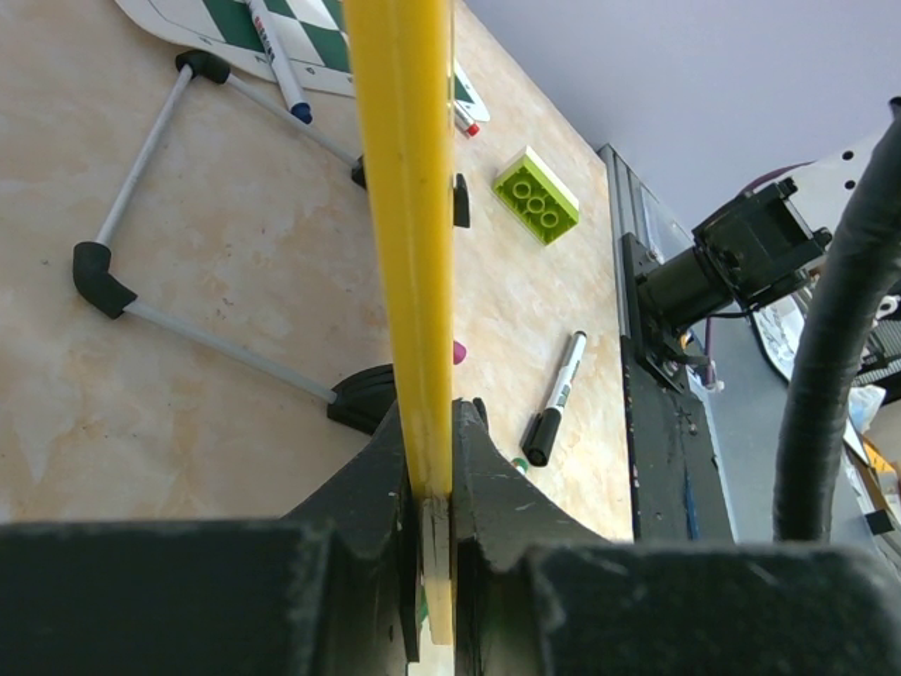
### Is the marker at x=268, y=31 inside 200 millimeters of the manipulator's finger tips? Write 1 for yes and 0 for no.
0

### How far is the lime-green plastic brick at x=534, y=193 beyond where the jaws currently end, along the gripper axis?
The lime-green plastic brick at x=534, y=193 is 0.304 meters ahead.

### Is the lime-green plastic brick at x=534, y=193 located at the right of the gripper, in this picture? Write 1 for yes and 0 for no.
1

